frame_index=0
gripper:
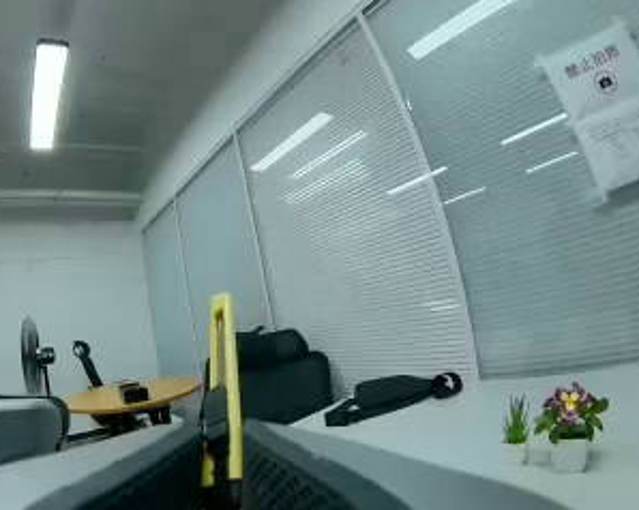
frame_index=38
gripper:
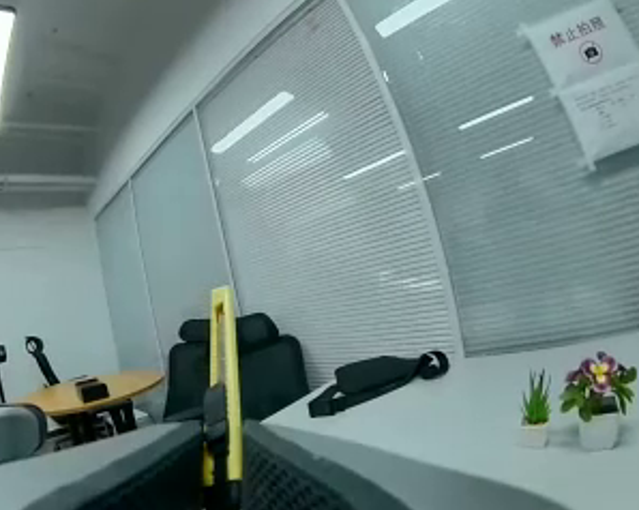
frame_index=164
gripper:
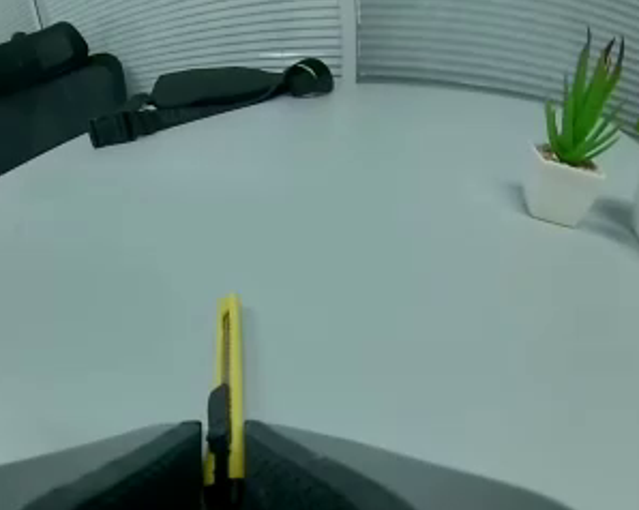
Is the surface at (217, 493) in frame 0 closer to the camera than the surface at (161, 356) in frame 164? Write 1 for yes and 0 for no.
1
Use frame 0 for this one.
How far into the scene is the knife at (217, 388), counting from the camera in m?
0.11 meters
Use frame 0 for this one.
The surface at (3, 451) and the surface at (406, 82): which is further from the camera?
The surface at (406, 82)
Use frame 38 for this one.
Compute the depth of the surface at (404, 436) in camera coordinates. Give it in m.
0.66 meters
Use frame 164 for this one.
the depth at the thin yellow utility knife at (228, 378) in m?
0.12 meters
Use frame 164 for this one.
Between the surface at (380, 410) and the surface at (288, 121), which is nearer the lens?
The surface at (380, 410)
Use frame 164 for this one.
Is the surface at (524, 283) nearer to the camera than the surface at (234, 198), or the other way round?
The surface at (524, 283)
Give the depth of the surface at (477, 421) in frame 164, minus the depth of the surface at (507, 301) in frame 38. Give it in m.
-0.92 meters
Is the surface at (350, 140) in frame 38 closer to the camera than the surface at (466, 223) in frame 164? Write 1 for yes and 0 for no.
0
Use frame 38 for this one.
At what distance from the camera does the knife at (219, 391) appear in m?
0.11 meters
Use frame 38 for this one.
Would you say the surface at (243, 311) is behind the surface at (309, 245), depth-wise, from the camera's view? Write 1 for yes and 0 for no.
1
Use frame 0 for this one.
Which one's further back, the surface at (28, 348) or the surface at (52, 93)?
The surface at (28, 348)
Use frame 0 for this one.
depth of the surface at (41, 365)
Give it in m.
2.09 meters
